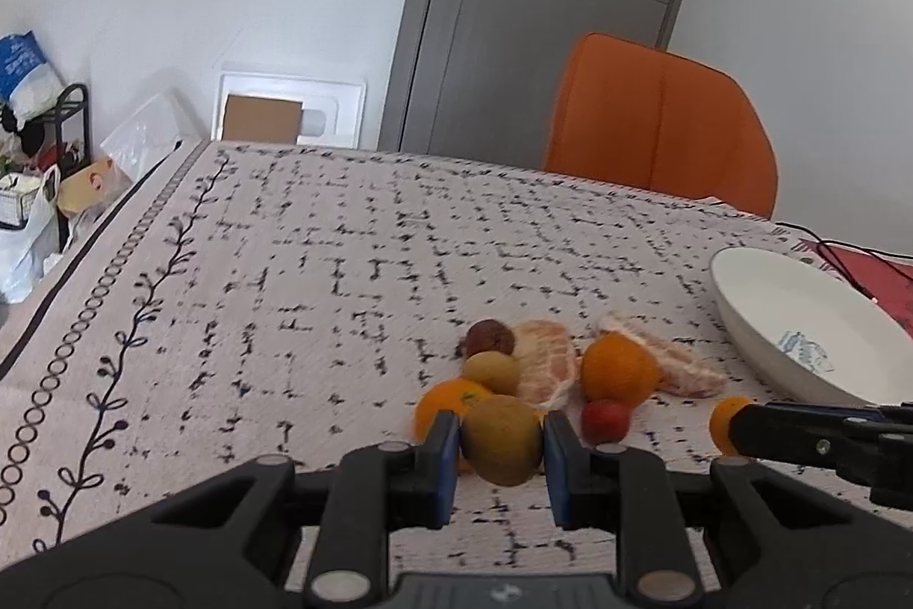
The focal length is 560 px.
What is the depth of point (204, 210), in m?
0.355
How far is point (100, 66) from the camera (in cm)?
131.3
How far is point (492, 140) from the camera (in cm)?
179.1
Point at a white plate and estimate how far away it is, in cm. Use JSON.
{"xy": [798, 323], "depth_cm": 41.5}
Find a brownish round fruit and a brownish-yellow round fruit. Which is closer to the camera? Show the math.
Brownish round fruit: pixel (487, 334), depth ≈ 28.3 cm
Brownish-yellow round fruit: pixel (499, 432), depth ≈ 13.2 cm
Compare the depths: 13.2 < 28.3
Answer: brownish-yellow round fruit
